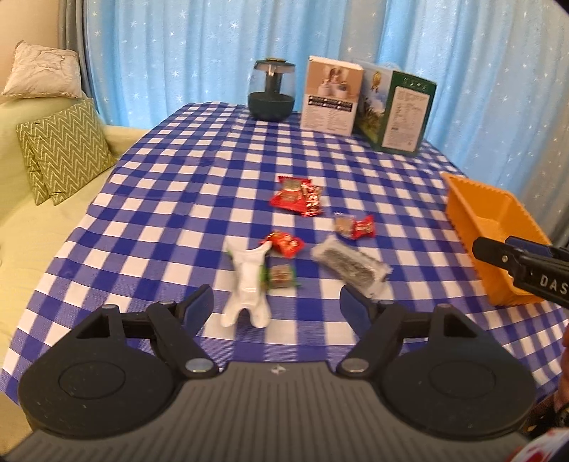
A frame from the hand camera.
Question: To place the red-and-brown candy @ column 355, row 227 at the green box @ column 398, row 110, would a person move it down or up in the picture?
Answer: Up.

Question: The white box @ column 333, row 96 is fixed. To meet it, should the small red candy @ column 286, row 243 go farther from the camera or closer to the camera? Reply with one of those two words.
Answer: Farther.

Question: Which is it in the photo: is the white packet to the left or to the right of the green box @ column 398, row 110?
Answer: Left.

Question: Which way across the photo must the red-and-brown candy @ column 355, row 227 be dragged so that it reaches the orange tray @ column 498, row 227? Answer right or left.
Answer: Right.

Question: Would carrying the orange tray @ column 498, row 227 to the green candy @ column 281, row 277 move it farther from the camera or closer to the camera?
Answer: Closer.

